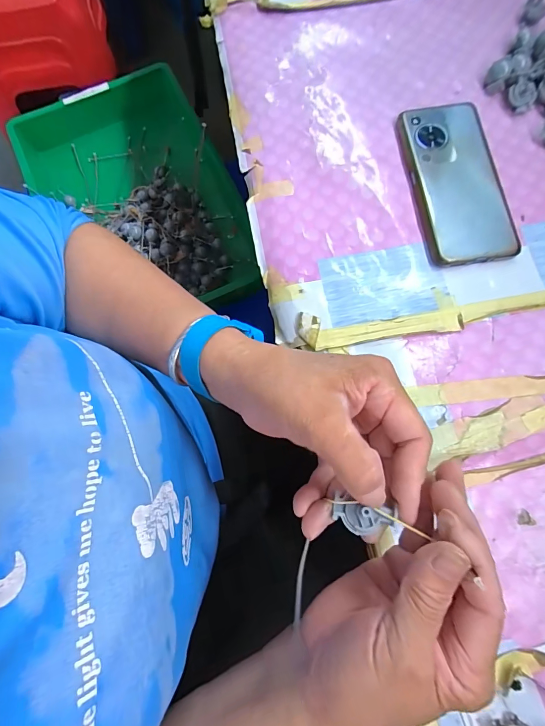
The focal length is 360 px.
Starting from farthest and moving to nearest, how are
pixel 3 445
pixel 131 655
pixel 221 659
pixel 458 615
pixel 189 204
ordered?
1. pixel 189 204
2. pixel 221 659
3. pixel 131 655
4. pixel 458 615
5. pixel 3 445

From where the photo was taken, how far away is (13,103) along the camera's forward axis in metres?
0.85

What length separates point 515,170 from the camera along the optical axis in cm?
34.6

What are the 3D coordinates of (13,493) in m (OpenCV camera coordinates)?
(-0.120, 0.061, 0.168)

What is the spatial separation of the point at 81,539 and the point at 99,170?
2.924 feet

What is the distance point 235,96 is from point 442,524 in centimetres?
43.0

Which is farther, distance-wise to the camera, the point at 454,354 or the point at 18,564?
the point at 454,354

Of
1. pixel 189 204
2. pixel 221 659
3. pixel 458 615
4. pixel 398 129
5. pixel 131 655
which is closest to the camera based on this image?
pixel 458 615

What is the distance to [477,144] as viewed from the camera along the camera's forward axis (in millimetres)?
352

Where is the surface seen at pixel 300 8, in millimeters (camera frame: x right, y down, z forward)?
(31, -393, 400)

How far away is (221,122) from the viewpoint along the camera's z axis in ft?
2.72

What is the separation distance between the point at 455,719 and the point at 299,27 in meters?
0.64

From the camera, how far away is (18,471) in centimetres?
16.9

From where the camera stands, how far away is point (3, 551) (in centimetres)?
16.3

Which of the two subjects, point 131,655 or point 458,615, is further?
point 131,655

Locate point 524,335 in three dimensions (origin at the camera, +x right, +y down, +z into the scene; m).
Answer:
(0.216, -0.024, 0.309)

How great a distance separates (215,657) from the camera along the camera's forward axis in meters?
0.29

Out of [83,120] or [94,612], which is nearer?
[94,612]

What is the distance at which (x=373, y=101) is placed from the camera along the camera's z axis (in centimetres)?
36.9

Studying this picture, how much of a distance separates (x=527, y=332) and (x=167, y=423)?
30.9cm

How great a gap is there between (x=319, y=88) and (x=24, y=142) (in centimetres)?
74.1

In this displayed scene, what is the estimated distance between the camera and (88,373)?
0.716 ft

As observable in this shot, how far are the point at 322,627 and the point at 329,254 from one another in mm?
285
